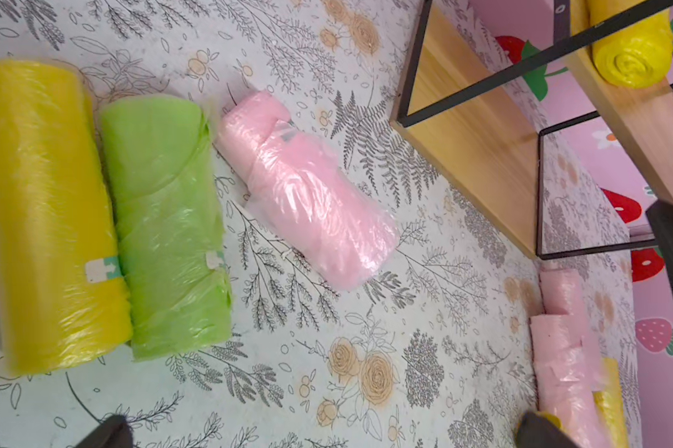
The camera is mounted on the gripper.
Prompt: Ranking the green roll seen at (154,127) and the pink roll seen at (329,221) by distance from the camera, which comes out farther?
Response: pink roll

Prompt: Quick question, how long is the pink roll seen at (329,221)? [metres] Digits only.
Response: 0.148

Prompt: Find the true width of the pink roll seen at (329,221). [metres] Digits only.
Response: 0.066

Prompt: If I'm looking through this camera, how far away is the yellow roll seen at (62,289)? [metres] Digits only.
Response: 0.189

